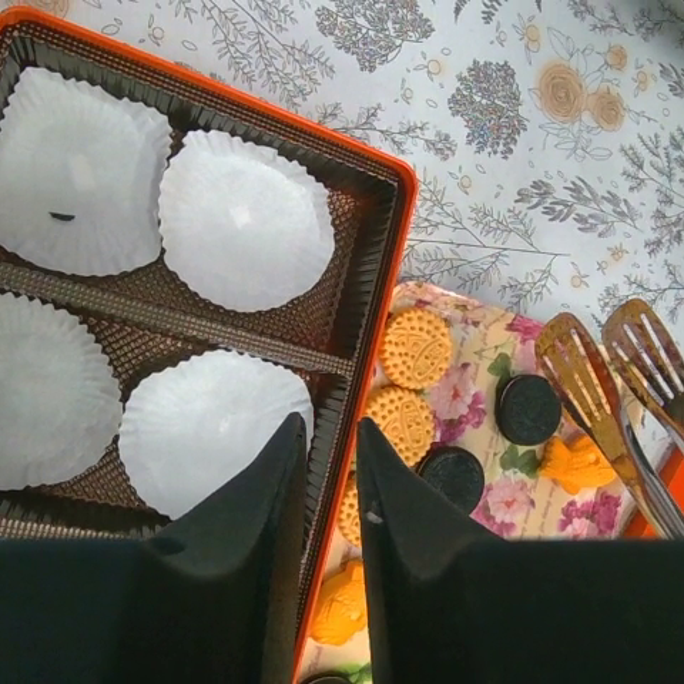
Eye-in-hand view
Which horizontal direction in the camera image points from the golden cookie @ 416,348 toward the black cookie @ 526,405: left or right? Right.
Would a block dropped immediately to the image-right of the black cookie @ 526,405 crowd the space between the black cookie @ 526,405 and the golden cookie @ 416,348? No.
